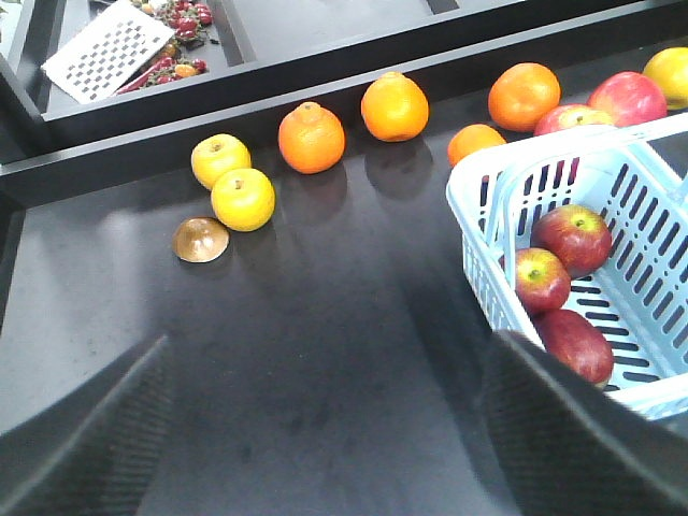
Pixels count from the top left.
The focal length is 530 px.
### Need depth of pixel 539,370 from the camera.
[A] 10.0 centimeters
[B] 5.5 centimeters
A

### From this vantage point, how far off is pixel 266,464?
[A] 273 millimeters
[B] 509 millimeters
B

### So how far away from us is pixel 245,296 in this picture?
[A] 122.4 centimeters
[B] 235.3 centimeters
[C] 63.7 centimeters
C

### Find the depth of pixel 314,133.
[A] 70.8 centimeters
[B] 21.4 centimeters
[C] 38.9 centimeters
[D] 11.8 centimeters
A

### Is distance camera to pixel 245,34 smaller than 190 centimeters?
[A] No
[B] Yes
B

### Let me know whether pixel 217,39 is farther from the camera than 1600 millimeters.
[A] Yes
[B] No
B

